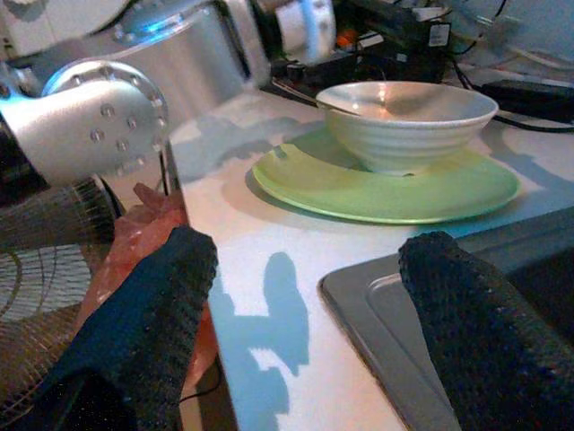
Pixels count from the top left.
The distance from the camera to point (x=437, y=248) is 0.086 meters.
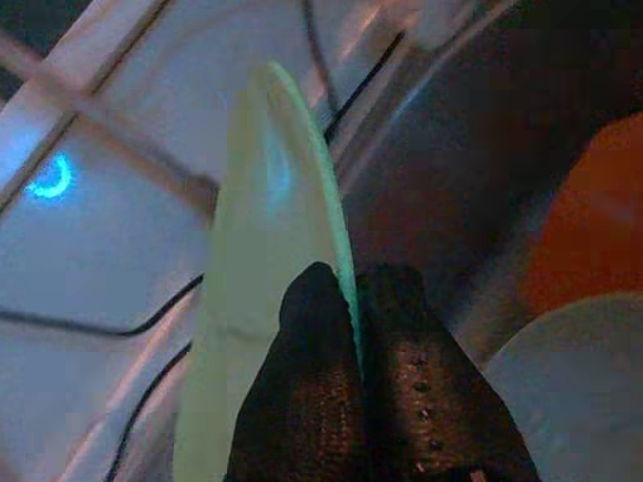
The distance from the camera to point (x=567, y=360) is 0.289 meters.
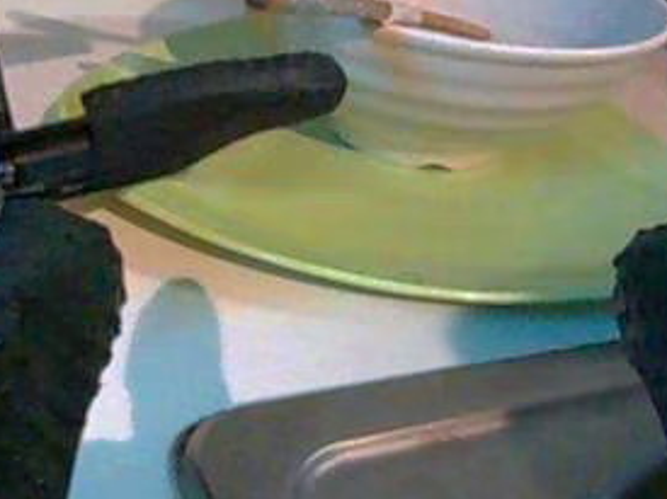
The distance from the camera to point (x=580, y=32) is 0.371 meters.
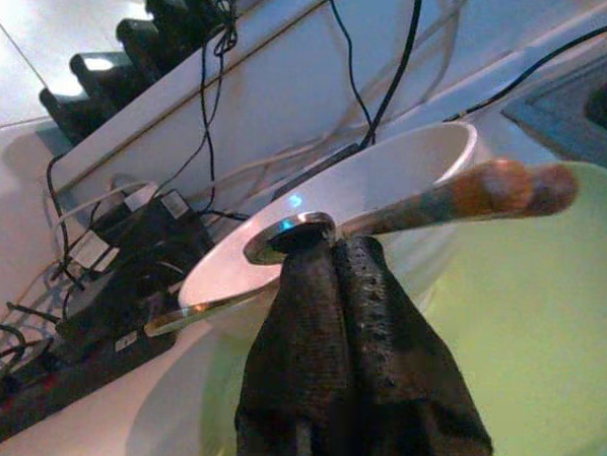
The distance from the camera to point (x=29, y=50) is 0.755 meters.
